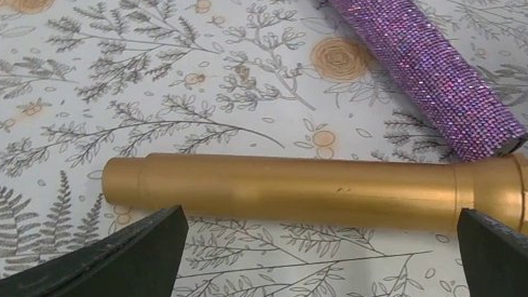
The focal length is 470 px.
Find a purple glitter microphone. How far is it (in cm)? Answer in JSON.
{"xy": [433, 75], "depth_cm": 25.9}
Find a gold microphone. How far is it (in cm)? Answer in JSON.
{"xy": [351, 193], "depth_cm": 22.1}
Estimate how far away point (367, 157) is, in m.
0.270
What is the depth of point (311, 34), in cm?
32.0
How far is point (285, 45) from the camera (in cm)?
31.3
